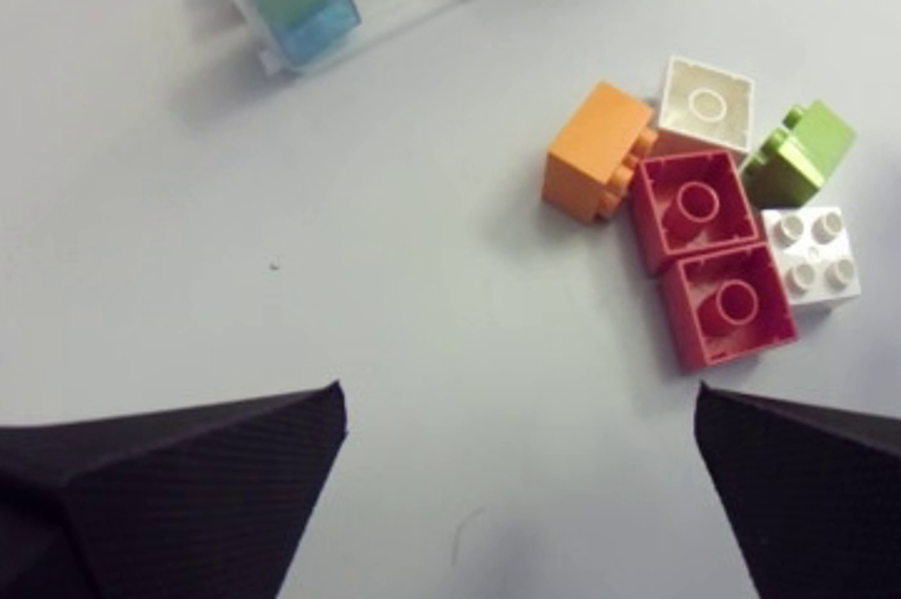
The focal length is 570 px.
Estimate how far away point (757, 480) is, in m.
0.08
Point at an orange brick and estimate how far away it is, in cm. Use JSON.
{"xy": [595, 146], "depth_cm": 15.8}
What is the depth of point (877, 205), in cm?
19.0
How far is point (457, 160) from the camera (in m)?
0.19
